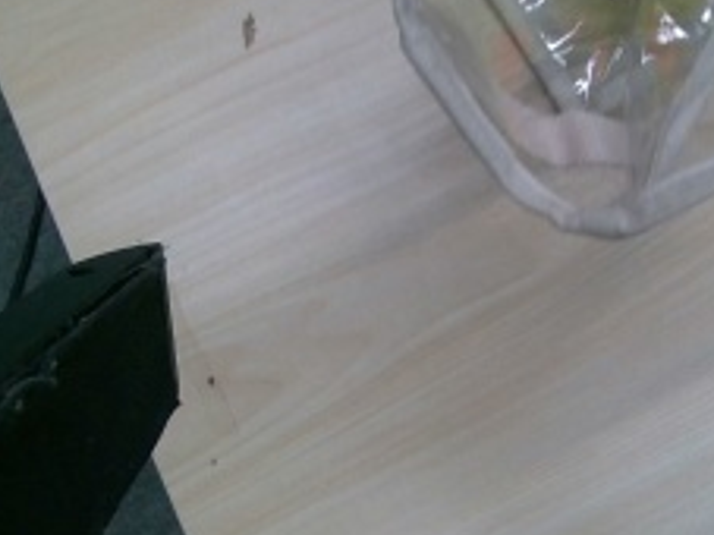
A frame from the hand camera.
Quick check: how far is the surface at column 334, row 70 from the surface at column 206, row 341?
Roughly 13 centimetres.

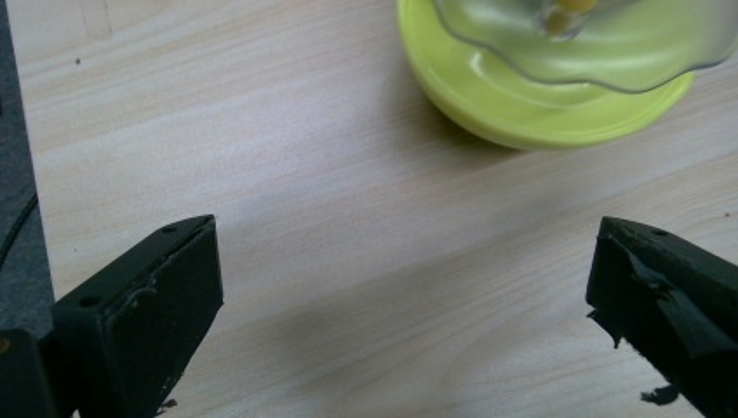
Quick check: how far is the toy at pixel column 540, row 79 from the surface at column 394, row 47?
Roughly 7 centimetres.

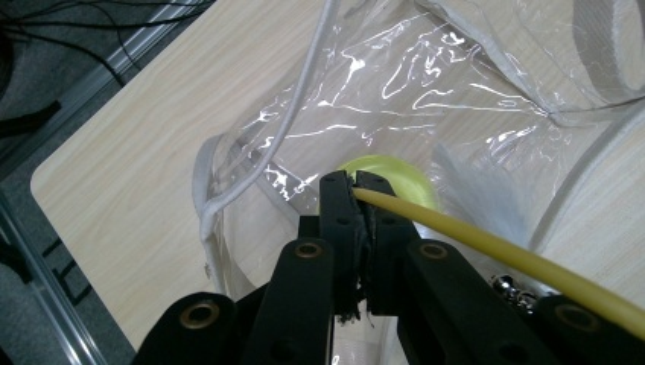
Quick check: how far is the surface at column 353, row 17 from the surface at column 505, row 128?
Roughly 18 centimetres.

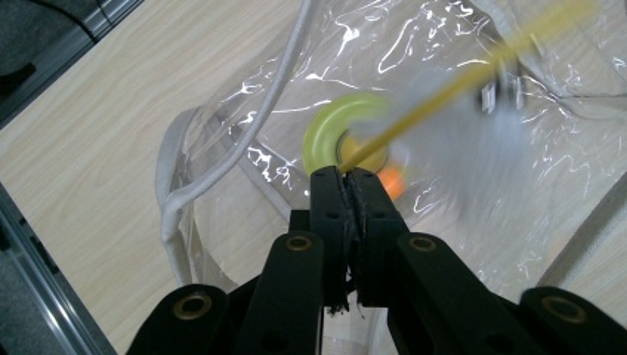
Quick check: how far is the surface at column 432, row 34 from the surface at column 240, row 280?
Roughly 28 centimetres.

